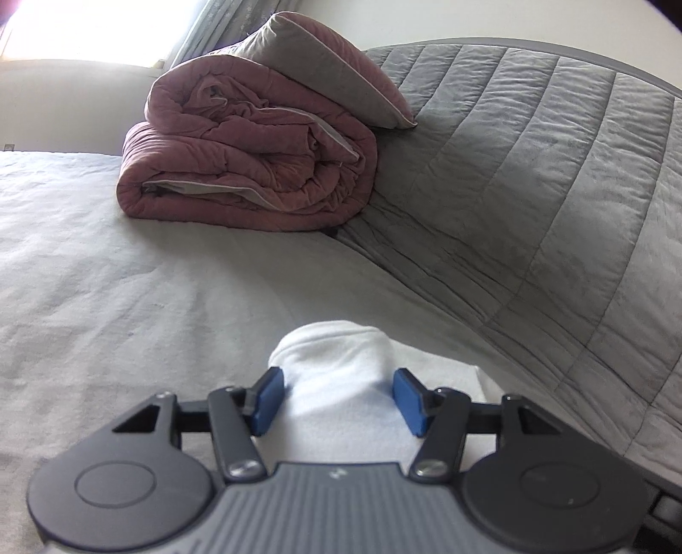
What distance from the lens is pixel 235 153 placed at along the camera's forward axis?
1.605 ft

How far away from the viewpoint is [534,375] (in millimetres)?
350

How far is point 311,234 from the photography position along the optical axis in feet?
2.089

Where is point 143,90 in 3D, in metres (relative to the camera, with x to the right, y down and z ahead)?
(-1.192, -1.298, 1.367)

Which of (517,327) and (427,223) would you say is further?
(427,223)

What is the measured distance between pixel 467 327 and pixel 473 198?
241mm

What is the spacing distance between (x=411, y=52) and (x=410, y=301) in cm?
79.8

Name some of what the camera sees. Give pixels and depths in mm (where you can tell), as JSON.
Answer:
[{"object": "white garment", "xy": [341, 383]}, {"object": "pillow", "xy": [328, 72], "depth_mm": 480}, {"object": "grey quilted cover", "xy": [532, 191], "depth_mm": 431}, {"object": "bed", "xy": [127, 298], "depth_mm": 247}, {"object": "rolled pink comforter", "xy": [247, 166], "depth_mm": 513}]

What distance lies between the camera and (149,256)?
1.085 ft

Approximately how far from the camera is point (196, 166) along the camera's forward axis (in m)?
0.457

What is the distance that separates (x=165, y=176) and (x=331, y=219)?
35.3cm

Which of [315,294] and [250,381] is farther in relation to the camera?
[315,294]

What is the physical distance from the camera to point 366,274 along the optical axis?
0.516 m

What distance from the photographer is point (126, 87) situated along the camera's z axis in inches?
51.05

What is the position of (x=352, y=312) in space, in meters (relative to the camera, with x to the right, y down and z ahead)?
(0.018, 0.013, 0.381)

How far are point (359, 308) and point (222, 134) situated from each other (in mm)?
375

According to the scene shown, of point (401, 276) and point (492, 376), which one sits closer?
point (492, 376)

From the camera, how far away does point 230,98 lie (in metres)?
0.456
